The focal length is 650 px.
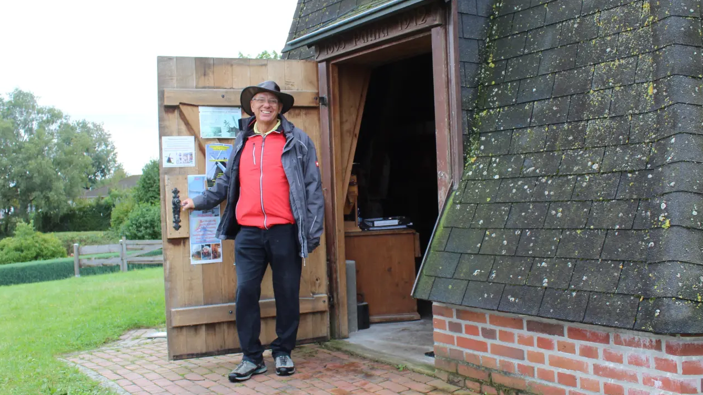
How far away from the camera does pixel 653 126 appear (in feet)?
10.3

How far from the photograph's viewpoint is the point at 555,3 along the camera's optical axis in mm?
3910

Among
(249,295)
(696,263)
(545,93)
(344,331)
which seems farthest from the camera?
(344,331)

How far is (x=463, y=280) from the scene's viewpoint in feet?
12.1

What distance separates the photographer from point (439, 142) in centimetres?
430

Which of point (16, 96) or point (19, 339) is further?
point (16, 96)

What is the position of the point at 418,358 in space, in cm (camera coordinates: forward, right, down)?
(462, 48, 114)

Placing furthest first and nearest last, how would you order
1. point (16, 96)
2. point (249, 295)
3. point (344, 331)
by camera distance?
point (16, 96) → point (344, 331) → point (249, 295)

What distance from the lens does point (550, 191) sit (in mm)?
3490

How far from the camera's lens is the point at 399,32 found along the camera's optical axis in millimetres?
4621

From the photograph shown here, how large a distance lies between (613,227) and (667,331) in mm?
580

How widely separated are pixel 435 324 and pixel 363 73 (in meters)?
2.41

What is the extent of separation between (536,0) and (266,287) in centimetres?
285

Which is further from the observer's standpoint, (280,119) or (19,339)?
(19,339)

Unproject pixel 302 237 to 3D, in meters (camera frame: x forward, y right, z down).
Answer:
(4.49, -0.34, 0.28)

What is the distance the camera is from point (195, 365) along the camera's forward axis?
15.9 ft

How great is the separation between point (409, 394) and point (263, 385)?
981 mm

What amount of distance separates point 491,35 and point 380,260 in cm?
253

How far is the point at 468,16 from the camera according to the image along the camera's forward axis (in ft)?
14.0

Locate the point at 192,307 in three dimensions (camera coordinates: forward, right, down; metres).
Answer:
(4.83, -1.17, 0.82)

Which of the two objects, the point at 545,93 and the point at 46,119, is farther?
the point at 46,119

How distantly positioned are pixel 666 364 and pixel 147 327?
5165mm

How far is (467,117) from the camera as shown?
13.7 feet
